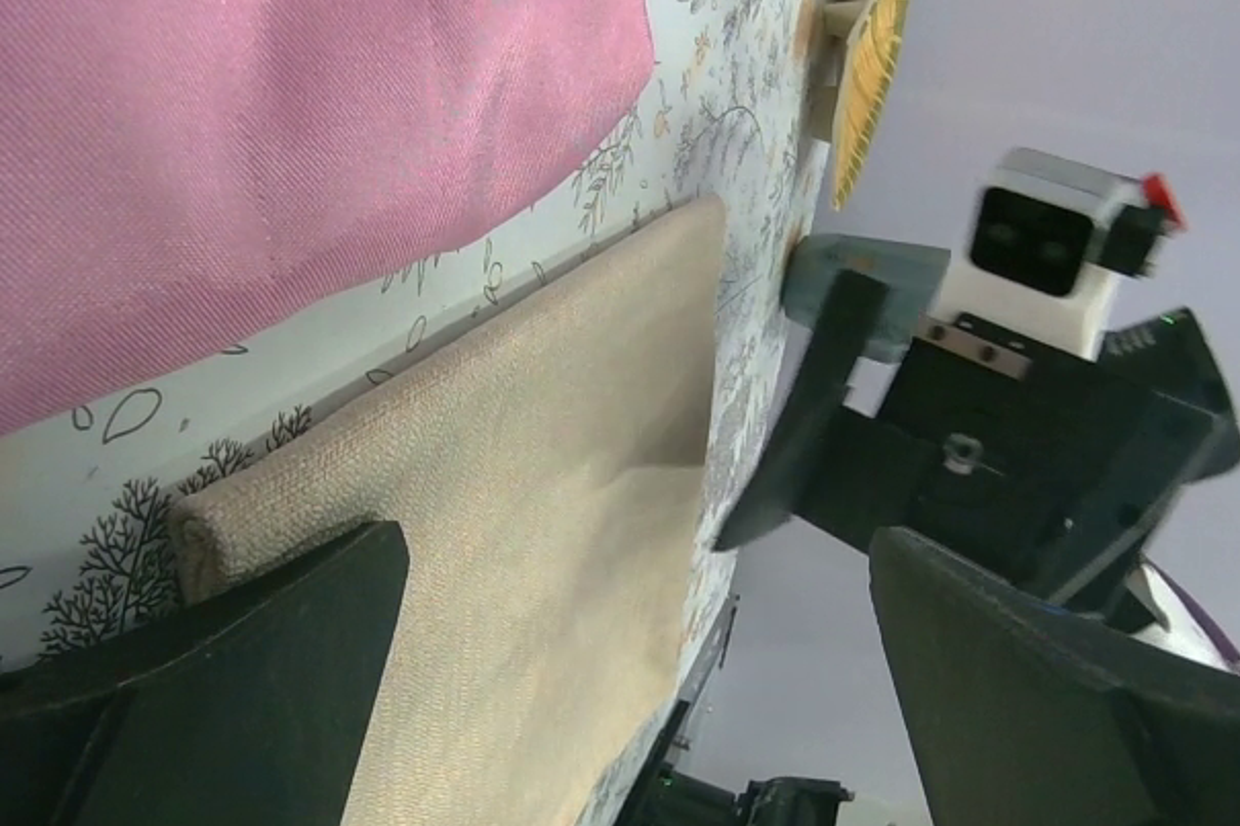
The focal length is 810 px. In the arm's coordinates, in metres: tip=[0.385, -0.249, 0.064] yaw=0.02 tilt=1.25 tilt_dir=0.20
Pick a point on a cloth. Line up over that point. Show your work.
Cloth: at (535, 458)
Spot straight below the gripper: (434, 492)
Error right in the picture ≈ 0.040 m
Error up in the picture ≈ -0.024 m, ignoring height (the point only appears above the landing spot because of the viewpoint)
Picture right, in the arm's axes = (cos(yaw), sin(yaw)) = (cos(0.02), sin(0.02)) = (1.000, 0.020)
Picture up, in the arm's axes = (-sin(yaw), cos(yaw)) = (-0.020, 1.000)
Move = error right × picture right + error up × picture up = 0.040 × (1.000, 0.020) + (-0.024) × (-0.020, 1.000) = (0.040, -0.023) m
Goal = tip + move = (0.385, -0.249) + (0.040, -0.023) = (0.425, -0.272) m
Distance to move = √(0.040² + (-0.023)²) = 0.046 m
Lined up before the move (within 0.02 m)? 0.046 ≥ 0.02, so no
